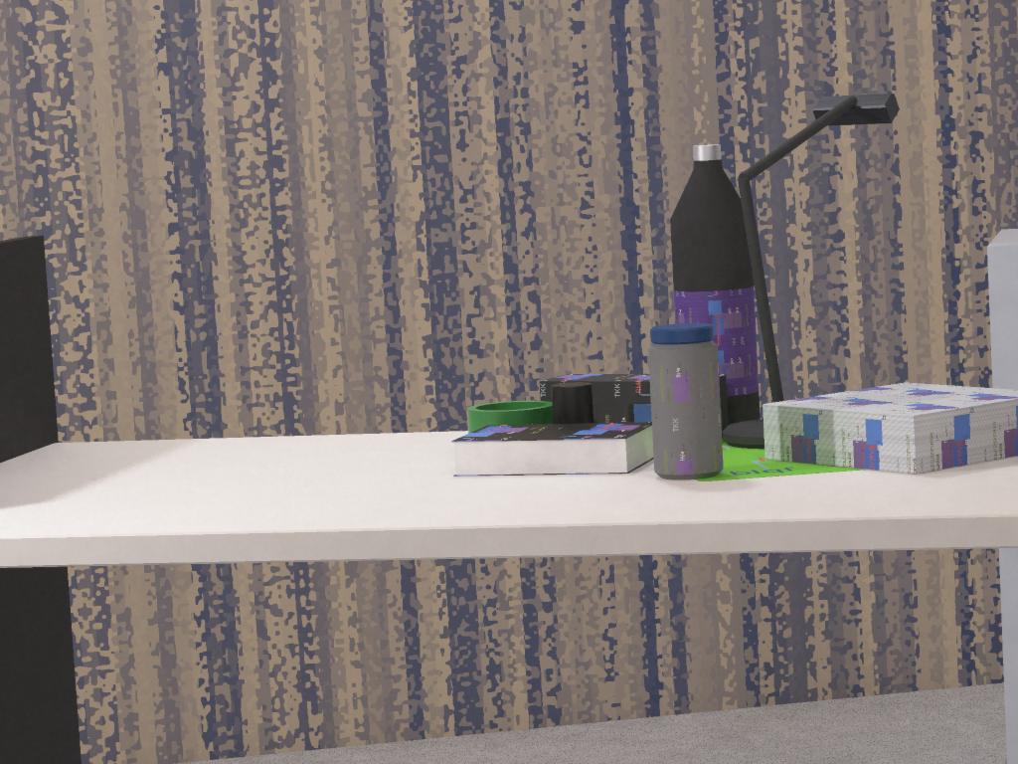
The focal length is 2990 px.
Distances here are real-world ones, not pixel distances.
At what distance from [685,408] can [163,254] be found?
2599 mm

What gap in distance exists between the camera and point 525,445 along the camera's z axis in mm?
3001

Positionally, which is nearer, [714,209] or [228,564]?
[714,209]

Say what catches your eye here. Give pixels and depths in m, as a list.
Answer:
- jar (685, 401): 2.888 m
- book (554, 449): 2.993 m

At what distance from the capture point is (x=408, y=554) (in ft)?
8.857

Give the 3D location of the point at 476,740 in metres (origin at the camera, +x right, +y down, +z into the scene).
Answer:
(-0.059, 0.658, 5.490)

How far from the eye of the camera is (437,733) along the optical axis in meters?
5.529

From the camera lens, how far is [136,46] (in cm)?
531.0

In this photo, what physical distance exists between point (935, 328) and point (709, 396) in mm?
2816

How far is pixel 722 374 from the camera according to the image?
3.206 m

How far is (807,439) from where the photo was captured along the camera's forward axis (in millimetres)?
2963

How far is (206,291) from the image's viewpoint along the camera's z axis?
5.373 meters

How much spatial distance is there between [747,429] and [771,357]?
79 mm

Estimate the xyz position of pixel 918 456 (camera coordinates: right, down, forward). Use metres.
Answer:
(0.390, 0.071, 2.851)

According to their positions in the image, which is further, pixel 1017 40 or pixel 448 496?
pixel 1017 40

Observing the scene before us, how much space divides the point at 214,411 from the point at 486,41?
2.730 ft

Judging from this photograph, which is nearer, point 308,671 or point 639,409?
point 639,409

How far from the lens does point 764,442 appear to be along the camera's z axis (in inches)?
118.63
